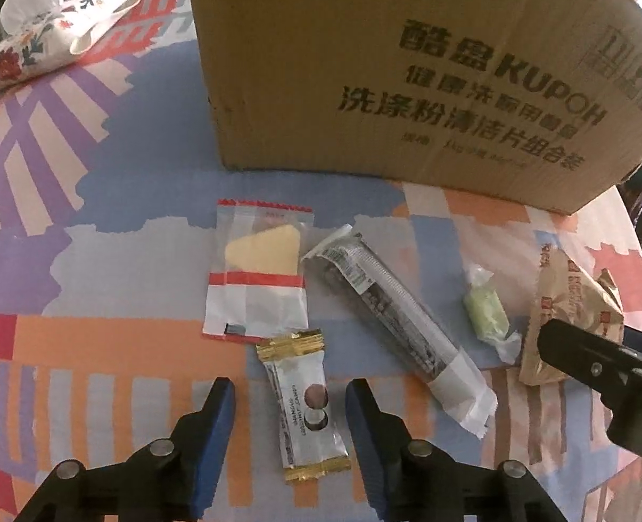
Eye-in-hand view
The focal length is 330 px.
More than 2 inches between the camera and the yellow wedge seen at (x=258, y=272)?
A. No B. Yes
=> B.
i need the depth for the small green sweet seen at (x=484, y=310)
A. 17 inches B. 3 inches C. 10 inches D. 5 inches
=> D.
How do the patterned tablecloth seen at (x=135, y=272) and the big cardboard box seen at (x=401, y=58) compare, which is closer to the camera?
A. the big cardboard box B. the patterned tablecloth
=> A.
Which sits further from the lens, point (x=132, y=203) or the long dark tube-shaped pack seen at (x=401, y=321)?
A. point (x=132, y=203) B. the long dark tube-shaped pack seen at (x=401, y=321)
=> A.
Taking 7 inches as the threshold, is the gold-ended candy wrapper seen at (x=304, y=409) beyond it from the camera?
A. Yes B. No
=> B.
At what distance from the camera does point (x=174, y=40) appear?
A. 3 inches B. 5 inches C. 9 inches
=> C.
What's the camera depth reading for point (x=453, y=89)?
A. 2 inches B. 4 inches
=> B.
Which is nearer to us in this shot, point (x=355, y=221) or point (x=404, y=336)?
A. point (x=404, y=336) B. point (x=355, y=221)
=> A.
